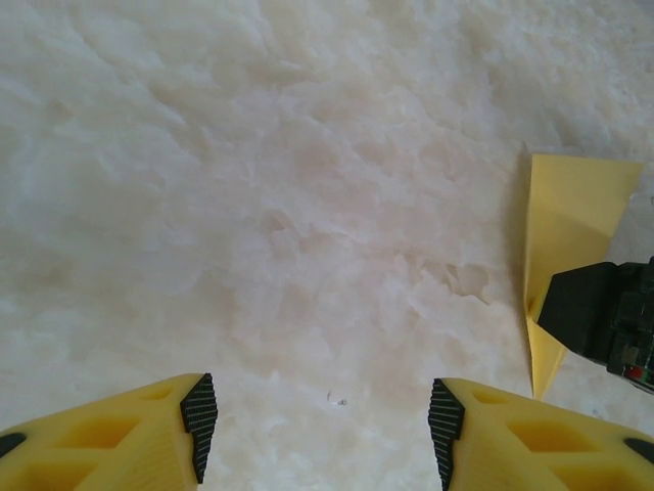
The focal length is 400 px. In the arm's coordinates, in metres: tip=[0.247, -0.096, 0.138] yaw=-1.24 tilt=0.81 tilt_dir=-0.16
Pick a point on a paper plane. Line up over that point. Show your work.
Paper plane: pixel (567, 219)
Where the gripper would land: (210, 368)
Gap right in the image ≈ 0.270 m
Gap up in the image ≈ 0.113 m
Image right, in the arm's axes = (cos(yaw), sin(yaw)) = (cos(-1.24), sin(-1.24)) = (0.325, -0.946)
Image up, in the arm's axes = (-sin(yaw), cos(yaw)) = (0.946, 0.325)
Move = gap right × image right + gap up × image up = 0.270 × (0.325, -0.946) + 0.113 × (0.946, 0.325) = (0.195, -0.219) m
Goal = tip + move = (0.247, -0.096) + (0.195, -0.219) = (0.442, -0.315) m
Distance to move = √(0.195² + (-0.219)²) = 0.293 m
Lined up before the move (within 0.02 m)? 0.293 ≥ 0.02, so no
